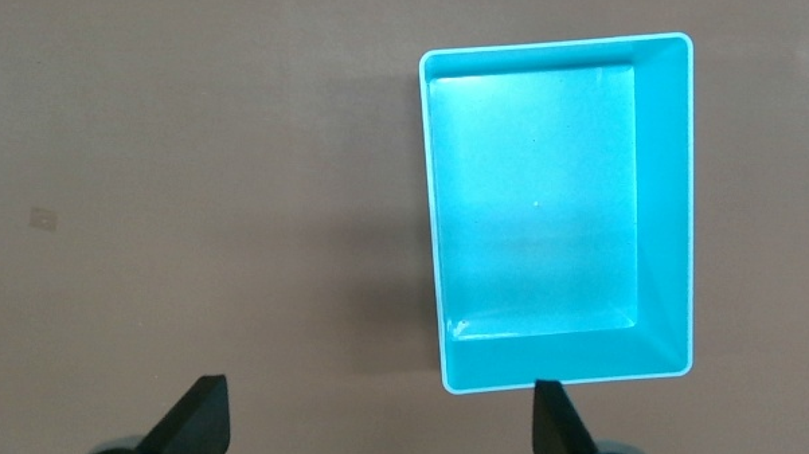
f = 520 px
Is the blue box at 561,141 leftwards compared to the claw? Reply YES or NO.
NO
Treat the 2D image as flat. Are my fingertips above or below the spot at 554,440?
above
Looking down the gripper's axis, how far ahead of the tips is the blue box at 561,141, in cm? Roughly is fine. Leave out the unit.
41
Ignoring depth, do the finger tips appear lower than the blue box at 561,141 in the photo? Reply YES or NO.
YES
